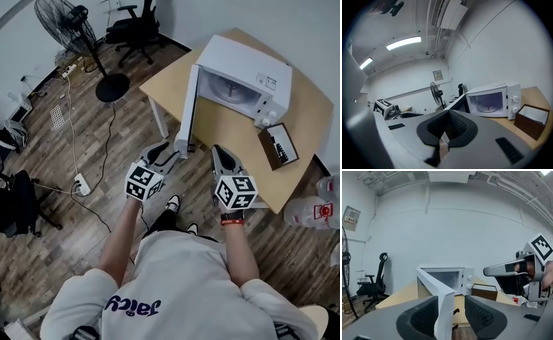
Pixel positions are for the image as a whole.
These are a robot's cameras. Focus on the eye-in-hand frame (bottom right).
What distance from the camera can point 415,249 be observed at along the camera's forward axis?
146.9 cm

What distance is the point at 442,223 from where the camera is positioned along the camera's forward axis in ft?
4.86

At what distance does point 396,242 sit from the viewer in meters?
1.49

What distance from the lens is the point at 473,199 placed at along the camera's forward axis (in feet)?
4.93

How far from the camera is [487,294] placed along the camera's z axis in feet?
1.48

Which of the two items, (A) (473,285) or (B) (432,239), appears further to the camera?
(B) (432,239)

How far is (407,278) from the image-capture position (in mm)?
1442

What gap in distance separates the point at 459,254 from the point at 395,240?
151.6cm

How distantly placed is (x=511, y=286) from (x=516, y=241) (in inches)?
83.50

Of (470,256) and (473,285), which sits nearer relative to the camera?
(473,285)

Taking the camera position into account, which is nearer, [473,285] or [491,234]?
[473,285]

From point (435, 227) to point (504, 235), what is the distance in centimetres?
164.8

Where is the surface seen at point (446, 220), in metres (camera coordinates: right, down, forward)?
(-0.042, -0.776, 1.485)

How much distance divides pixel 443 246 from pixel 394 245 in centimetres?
117.5

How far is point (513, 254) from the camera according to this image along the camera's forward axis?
4.504ft

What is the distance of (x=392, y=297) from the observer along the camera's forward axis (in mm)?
429

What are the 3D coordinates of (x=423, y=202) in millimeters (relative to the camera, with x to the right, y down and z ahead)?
(-609, -1328, 1528)
